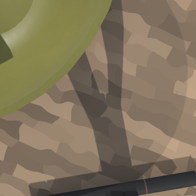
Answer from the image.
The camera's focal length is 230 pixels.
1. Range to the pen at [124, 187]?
Around 0.140 m.
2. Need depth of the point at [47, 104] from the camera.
Around 0.145 m.
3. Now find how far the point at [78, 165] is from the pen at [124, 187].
Around 0.032 m.
